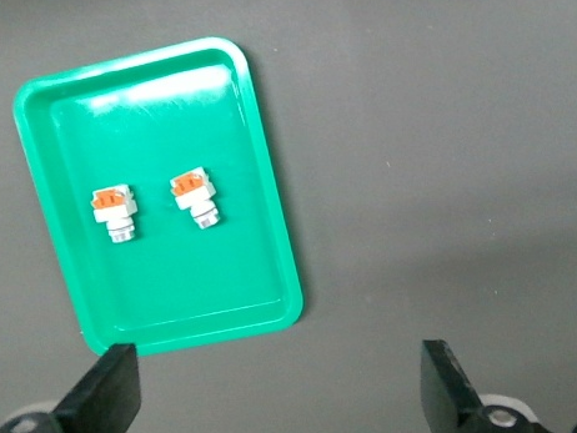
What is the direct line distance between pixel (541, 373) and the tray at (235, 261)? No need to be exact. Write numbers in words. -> fifteen inches
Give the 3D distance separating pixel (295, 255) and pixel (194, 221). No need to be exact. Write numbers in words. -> five inches
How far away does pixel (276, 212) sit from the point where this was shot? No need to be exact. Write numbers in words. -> twenty-one inches
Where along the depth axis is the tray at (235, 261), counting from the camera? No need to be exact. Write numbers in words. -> twenty-three inches
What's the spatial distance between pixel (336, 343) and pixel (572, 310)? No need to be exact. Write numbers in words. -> eleven inches
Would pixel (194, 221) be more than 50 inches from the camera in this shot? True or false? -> false
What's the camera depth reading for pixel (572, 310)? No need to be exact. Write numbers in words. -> twenty-two inches
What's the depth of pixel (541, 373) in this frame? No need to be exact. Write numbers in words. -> twenty-two inches
